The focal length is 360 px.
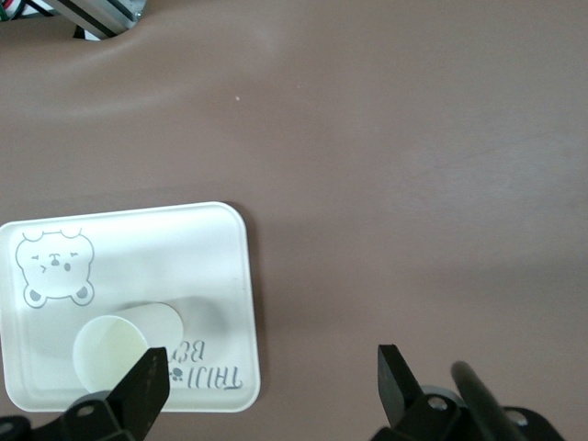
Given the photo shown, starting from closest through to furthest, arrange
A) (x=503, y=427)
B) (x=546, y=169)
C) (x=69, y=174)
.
(x=503, y=427)
(x=546, y=169)
(x=69, y=174)

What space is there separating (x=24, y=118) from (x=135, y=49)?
16.0 centimetres

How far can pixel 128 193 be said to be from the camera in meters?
0.39

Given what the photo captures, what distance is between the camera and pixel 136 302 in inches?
15.58

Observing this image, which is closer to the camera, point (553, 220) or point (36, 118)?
point (553, 220)

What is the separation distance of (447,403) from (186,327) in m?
0.33

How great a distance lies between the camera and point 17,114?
41.4 centimetres

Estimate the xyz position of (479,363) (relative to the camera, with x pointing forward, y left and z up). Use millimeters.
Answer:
(339, -176, -136)

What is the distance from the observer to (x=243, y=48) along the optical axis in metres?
0.37

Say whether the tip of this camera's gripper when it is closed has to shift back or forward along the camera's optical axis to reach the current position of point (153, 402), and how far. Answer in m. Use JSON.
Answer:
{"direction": "back", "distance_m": 0.031}

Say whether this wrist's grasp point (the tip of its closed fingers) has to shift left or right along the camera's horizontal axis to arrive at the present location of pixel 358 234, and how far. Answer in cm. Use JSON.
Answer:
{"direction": "right", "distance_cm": 7.3}

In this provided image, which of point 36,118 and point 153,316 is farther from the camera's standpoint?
point 36,118

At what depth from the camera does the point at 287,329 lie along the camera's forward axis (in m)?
0.37

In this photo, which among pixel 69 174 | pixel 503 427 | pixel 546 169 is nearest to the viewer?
pixel 503 427

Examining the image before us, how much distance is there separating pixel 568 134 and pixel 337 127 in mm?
210

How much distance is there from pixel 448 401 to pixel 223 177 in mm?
314

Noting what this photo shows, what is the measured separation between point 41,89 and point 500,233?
520 mm

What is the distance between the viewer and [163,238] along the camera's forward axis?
0.39 metres

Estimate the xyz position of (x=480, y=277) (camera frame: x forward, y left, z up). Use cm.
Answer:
(33.7, -17.5, -5.3)

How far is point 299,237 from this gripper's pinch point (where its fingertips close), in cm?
20.6

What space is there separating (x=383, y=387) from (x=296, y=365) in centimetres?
24.8

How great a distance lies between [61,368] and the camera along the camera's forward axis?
0.41m

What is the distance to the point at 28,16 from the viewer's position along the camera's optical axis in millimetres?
407

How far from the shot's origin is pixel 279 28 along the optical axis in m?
0.36

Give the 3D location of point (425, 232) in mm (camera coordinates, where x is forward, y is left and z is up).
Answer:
(344, -126, -11)

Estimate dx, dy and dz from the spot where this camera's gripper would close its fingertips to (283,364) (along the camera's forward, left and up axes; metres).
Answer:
(0.207, 0.003, -0.089)

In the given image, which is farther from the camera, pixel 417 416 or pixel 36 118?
pixel 36 118
